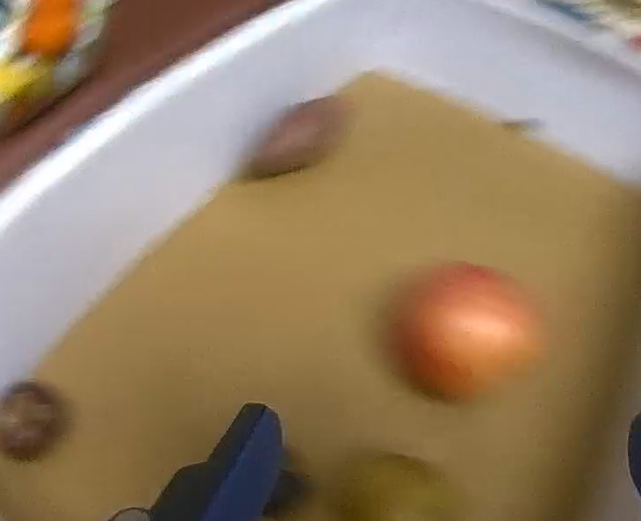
Quick one: depth of the yellow-green fruit located at [398, 505]? In centimeters, please. Leave out the unit.
Answer:
20.7
Where along the depth axis is the point at [412, 472], counting from the camera? In centimeters, please. Leave out the unit.
Answer:
21.5
The point at [507, 295] vs the point at [88, 300], which is nearer the lens?
Answer:
point at [507, 295]
Please report the distance between the lens and the point at [257, 447]. In centimeters, please. Leave out the unit.
Answer:
10.3
Depth to the point at [510, 334], please. In centimeters, please. Leave out the unit.
Answer:
24.8
Give me the depth of the point at [383, 262]. In centimeters, please. Leave out the unit.
Answer:
33.4
